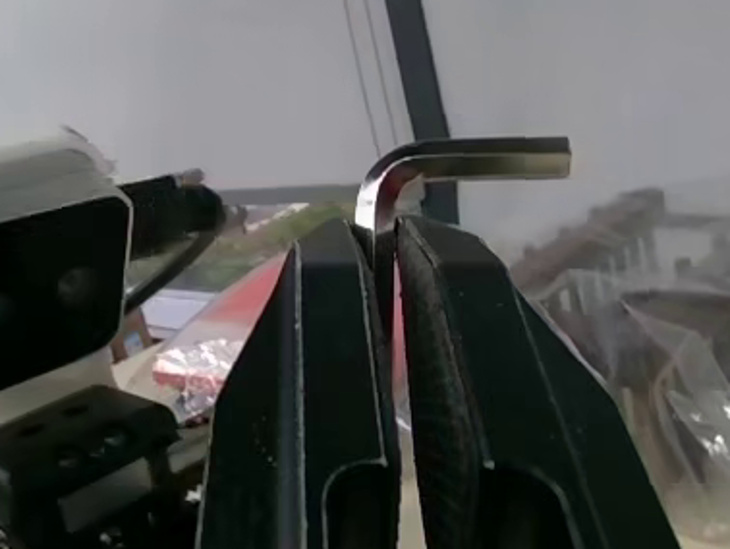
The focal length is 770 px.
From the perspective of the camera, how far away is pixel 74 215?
138 mm

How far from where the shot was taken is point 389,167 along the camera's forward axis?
0.099m

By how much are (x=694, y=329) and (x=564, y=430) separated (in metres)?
0.349

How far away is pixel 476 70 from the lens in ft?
2.699

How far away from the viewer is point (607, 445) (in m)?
0.067

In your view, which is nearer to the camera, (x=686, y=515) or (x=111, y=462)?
(x=111, y=462)

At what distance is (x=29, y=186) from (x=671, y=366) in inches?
12.62

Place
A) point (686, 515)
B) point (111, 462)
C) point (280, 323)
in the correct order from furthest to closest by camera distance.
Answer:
point (686, 515) → point (111, 462) → point (280, 323)

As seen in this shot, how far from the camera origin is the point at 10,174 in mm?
133

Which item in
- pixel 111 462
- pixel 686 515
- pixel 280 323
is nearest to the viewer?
pixel 280 323

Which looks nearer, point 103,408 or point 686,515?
point 103,408

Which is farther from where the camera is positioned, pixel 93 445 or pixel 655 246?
pixel 655 246

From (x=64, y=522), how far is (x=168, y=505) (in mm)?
22

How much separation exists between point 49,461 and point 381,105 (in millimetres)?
823

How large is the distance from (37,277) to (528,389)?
4.06 inches

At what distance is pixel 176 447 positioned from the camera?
156 millimetres

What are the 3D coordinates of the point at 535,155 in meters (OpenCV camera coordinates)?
(0.022, -0.016, 0.102)

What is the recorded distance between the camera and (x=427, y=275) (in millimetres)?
81

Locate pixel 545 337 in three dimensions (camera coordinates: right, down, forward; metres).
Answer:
(0.016, 0.006, 0.074)

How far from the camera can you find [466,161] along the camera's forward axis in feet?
0.327

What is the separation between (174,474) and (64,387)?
3.0cm

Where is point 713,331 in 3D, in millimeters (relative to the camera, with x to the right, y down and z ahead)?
(165, 26, 388)

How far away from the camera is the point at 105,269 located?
0.151m
